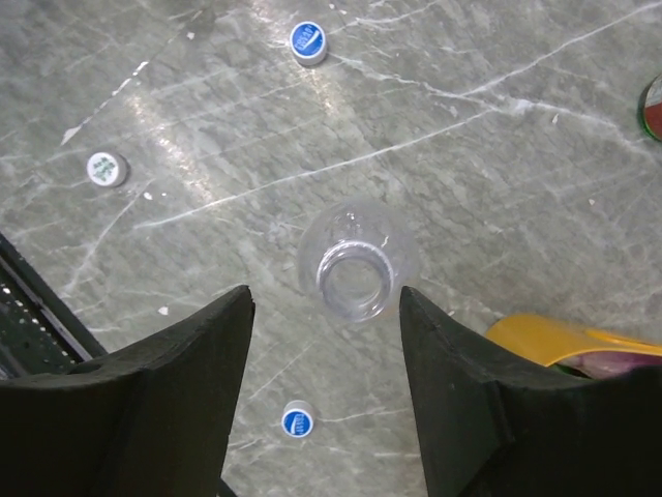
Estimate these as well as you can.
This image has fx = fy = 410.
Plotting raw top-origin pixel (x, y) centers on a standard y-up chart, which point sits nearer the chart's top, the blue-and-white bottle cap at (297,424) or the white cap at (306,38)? the blue-and-white bottle cap
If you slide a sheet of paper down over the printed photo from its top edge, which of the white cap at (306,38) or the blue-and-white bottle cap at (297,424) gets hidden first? the white cap
